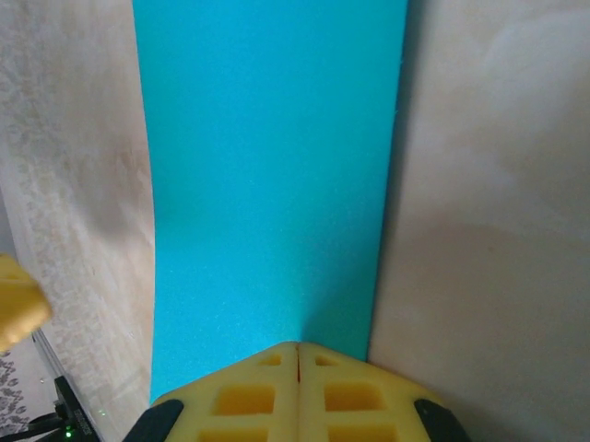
i need the depth for the spot at pixel (103,99)
Give it in cm.
Answer:
Around 15.6 centimetres
i need the depth for the spot at pixel (446,238)
Give it in cm.
Answer:
Around 6.1 centimetres
i need the depth for the spot at pixel (111,195)
Give it in cm.
Answer:
Around 17.6 centimetres
i need the depth for the spot at pixel (17,286)
Give it in cm.
Answer:
Around 13.4 centimetres
